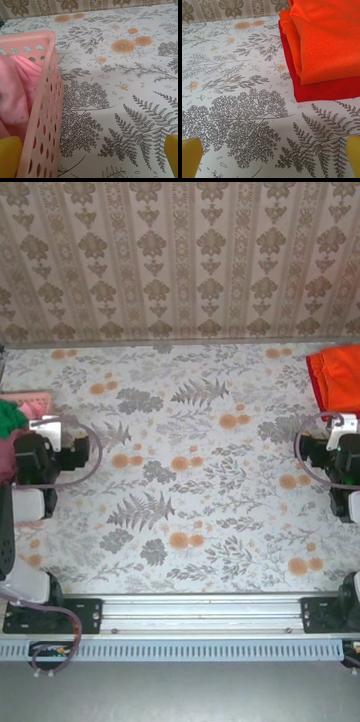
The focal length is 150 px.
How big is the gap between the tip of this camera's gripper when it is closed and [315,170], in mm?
79

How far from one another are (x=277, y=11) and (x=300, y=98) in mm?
315

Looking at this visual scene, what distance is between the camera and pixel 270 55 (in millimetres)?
269

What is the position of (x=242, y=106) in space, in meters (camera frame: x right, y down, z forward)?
(-0.039, 0.024, 0.200)

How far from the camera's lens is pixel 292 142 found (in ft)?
0.535

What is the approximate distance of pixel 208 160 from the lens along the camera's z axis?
15.8cm

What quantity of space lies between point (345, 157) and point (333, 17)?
180 mm

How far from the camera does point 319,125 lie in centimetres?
17.3

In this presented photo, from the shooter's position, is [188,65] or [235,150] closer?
[235,150]

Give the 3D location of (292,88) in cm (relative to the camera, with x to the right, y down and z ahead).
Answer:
(3.2, 0.0, 21.3)

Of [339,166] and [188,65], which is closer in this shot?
[339,166]

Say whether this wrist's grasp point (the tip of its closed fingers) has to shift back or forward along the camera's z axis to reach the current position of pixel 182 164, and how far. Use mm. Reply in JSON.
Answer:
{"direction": "back", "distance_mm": 18}

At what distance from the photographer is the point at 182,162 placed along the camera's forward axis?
75 mm

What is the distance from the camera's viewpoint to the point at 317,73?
0.527 ft

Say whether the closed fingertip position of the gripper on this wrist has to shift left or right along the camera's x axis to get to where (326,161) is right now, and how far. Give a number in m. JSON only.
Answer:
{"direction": "right", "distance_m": 0.055}

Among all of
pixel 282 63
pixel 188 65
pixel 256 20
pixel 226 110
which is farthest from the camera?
pixel 256 20

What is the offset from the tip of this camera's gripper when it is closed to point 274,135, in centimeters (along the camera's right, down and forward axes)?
(0.2, 1.9, 7.7)

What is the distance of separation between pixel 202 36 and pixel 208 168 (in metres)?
0.290

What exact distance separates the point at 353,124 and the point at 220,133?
160mm

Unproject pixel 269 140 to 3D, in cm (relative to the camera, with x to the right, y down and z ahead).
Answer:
(-0.2, 5.9, 16.7)

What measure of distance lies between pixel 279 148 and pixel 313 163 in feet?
0.121

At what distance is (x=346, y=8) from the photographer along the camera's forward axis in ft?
0.702

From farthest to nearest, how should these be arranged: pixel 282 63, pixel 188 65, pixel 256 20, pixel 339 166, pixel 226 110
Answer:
pixel 256 20, pixel 188 65, pixel 282 63, pixel 226 110, pixel 339 166

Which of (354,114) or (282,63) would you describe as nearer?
(354,114)

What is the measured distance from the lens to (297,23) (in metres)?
0.200

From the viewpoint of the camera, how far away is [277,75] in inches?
9.18

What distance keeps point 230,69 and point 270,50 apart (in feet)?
0.273
